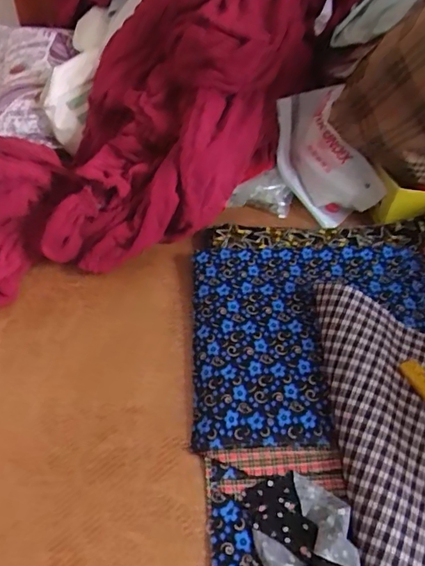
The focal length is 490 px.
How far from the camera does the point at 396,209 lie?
0.761 m

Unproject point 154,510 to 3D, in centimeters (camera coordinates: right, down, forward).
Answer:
(-6.2, 24.2, 52.2)

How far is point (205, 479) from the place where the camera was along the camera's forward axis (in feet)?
1.770

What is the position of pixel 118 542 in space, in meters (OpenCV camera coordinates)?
(-0.096, 0.266, 0.503)

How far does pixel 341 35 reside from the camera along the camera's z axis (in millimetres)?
744

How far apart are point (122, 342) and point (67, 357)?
0.077m

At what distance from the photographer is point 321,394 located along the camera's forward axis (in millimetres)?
580

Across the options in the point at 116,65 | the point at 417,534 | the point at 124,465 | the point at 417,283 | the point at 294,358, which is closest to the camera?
the point at 417,534

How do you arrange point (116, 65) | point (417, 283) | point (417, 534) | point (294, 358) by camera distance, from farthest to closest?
point (116, 65), point (417, 283), point (294, 358), point (417, 534)

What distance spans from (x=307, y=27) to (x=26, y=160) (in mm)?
475

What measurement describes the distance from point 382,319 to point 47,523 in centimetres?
45.2

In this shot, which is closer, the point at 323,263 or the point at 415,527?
the point at 415,527

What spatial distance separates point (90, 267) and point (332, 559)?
1.603 ft

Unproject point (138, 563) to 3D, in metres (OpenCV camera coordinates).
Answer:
(-0.074, 0.282, 0.492)

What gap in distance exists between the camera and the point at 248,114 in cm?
65.9

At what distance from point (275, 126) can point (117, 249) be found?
1.101 feet

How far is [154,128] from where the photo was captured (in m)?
0.722

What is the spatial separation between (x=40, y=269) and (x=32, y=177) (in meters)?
0.141

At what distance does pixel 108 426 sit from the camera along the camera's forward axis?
0.588 meters

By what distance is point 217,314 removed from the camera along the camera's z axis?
0.658 metres

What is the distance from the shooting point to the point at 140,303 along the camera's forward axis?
70.5 cm

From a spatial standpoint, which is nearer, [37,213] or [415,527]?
[415,527]
